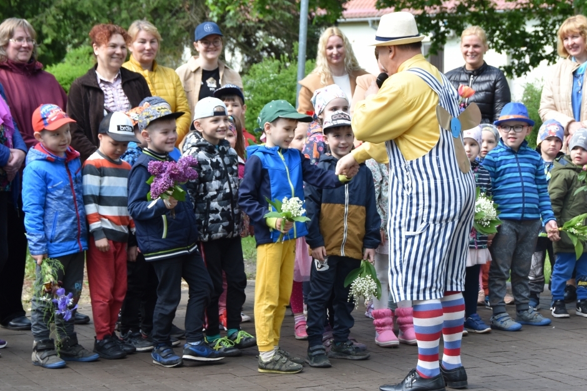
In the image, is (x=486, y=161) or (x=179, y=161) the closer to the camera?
(x=179, y=161)

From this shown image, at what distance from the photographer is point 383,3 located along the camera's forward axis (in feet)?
62.0

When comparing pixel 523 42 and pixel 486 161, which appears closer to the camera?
pixel 486 161

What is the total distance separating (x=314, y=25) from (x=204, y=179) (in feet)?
71.5

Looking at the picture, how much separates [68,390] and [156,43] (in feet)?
10.8

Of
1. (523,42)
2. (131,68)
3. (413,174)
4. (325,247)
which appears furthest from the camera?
(523,42)

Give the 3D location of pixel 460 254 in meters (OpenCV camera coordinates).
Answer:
(1.05, 0.37, 6.37)

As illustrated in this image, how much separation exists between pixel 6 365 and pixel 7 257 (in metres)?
0.85

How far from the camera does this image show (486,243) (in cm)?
833

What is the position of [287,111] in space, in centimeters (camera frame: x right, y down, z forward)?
(-4, -59, 706)

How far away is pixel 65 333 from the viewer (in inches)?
284

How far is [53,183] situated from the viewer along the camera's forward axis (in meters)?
7.12

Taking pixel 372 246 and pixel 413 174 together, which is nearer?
pixel 413 174

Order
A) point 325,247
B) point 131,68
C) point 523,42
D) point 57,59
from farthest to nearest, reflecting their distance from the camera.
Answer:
point 57,59 > point 523,42 > point 131,68 > point 325,247

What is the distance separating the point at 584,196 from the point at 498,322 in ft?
4.93

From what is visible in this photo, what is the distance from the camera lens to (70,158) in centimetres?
727

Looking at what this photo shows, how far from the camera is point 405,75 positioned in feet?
20.3

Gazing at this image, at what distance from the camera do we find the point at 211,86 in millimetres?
8926

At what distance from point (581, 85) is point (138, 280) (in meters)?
4.79

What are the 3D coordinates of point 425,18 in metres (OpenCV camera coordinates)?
(2.61, -3.50, 19.92)

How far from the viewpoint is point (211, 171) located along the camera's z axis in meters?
7.22

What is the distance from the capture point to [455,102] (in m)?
6.39

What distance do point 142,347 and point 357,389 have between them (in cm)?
199
